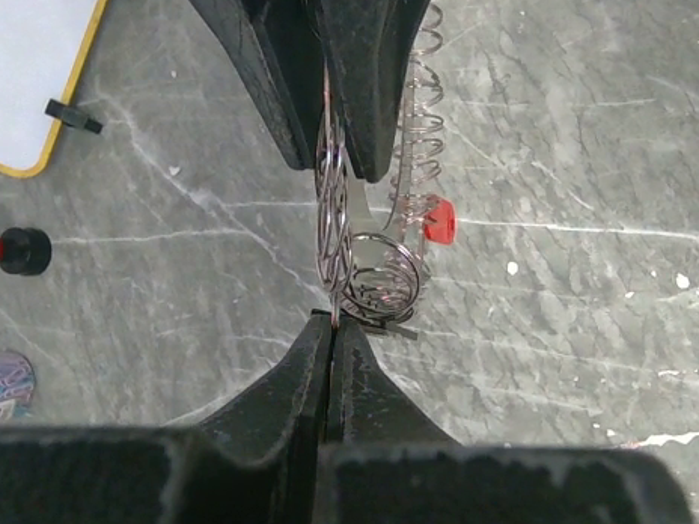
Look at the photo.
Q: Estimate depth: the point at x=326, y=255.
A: About 14.5cm
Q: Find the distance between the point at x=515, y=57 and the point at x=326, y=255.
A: About 27.9cm
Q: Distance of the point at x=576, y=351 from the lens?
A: About 34.7cm
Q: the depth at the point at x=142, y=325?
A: About 46.5cm
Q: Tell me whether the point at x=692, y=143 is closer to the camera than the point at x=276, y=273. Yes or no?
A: Yes
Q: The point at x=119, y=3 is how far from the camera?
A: About 48.8cm
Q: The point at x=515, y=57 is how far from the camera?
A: About 36.8cm
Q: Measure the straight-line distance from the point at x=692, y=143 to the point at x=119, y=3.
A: About 44.1cm
